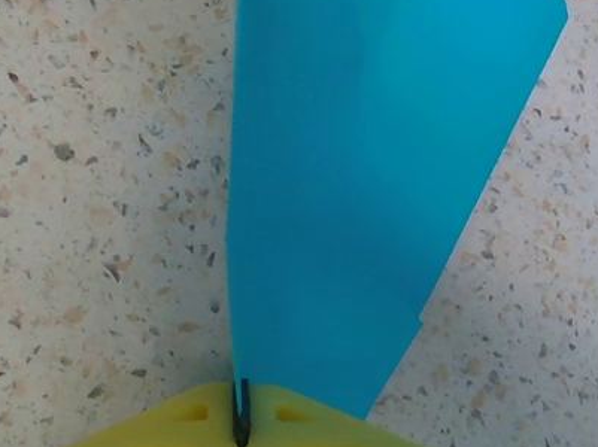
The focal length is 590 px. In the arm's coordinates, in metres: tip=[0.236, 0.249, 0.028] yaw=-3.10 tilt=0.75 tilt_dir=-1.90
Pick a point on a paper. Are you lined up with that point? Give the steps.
Paper: pixel (369, 134)
Where the gripper would land if lowered straight down: (210, 403)
Gap right in the image ≈ 0.034 m
Gap up in the image ≈ 0.055 m
Image right, in the arm's axes = (cos(yaw), sin(yaw)) = (cos(-3.10), sin(-3.10)) = (-0.999, -0.042)
Image up, in the arm's axes = (-sin(yaw), cos(yaw)) = (0.042, -0.999)
Move = gap right × image right + gap up × image up = 0.034 × (-0.999, -0.042) + 0.055 × (0.042, -0.999) = (-0.032, -0.056) m
Target = tip + move = (0.236, 0.249) + (-0.032, -0.056) = (0.204, 0.193) m
Distance to move = √((-0.032)² + (-0.056)²) = 0.064 m
Lined up (within 0.02 m)? 0.064 ≥ 0.02, so no
